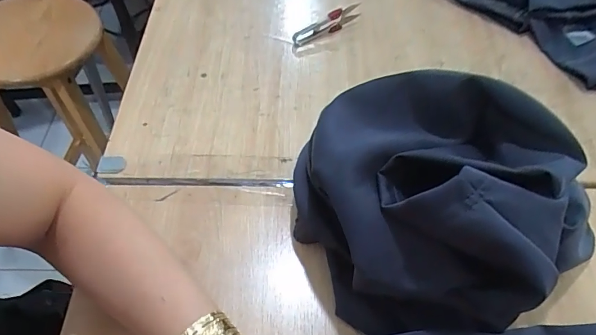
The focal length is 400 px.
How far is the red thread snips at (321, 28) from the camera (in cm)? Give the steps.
Endpoints: (292, 44), (359, 4)
Physical size ≈ 10.2 cm
Size in the image = √((359 - 292)² + (44 - 4)²) = 78 px
Distance = focal length × physical size / size in the image = 400 × 10.2 / 78 = 52.3 cm
